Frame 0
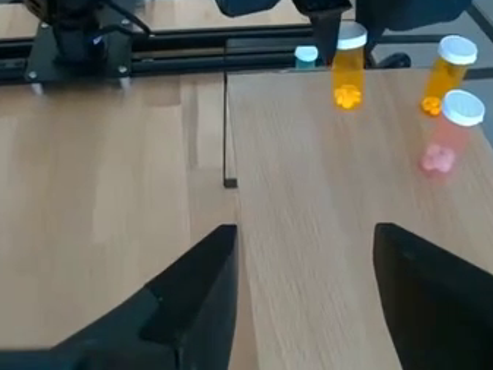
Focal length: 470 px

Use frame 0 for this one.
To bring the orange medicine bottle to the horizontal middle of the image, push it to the left.
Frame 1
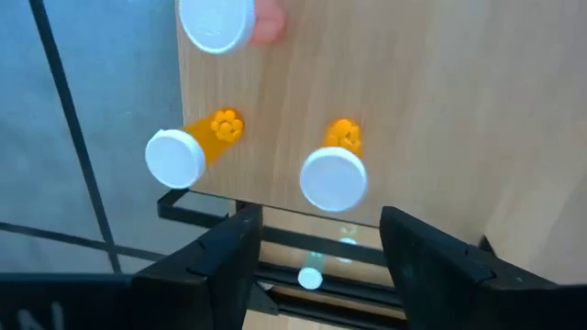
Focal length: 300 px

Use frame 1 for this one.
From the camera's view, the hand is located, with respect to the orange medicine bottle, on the right.
